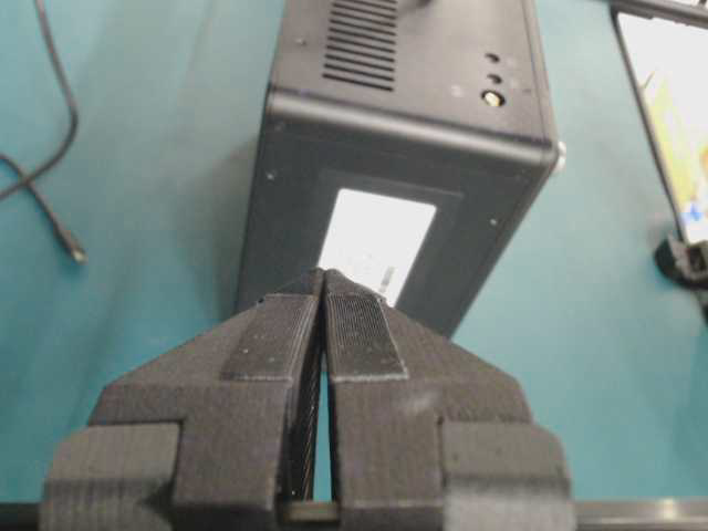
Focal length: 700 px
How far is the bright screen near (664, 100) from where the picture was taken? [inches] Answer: Approximately 26.5 in
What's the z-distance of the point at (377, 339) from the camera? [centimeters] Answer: Approximately 10.7 cm
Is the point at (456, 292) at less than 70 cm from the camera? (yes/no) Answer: Yes
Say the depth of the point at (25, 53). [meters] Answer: Approximately 0.549 m
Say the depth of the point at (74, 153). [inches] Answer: Approximately 19.5 in
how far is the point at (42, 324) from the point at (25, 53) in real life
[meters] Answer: Approximately 0.254 m
